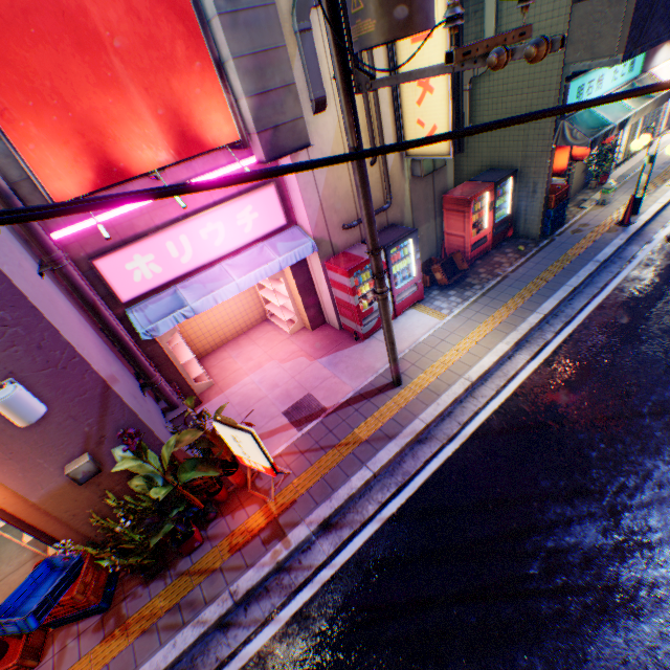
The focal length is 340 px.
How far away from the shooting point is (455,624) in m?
4.25

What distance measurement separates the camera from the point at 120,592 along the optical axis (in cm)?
530

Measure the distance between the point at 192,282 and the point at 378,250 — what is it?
386cm

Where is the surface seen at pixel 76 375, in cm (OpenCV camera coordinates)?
(-325, 51, 422)

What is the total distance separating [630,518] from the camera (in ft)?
15.3

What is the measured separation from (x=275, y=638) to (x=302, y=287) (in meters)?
6.81

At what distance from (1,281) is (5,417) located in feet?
5.40

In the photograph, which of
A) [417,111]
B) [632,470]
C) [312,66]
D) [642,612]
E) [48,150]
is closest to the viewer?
[642,612]

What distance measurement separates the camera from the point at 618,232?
976 centimetres

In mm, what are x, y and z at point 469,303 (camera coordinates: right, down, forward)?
(3558, -844, 8859)

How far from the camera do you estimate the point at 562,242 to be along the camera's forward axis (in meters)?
10.1

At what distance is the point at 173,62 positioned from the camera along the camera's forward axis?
15.9ft

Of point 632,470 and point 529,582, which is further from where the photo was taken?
point 632,470

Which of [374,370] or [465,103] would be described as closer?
[374,370]

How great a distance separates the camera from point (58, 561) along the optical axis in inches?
204

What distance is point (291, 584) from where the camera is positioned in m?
5.00

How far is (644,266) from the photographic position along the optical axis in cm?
867

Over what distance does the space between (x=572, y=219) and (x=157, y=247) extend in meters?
12.3

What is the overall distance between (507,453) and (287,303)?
654 cm

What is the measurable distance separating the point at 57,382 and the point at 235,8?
572cm

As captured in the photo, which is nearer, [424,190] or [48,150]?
[48,150]

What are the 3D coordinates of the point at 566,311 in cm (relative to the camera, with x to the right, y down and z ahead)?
(558, -57, 805)

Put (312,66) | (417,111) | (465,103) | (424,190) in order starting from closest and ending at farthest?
1. (312,66)
2. (417,111)
3. (424,190)
4. (465,103)
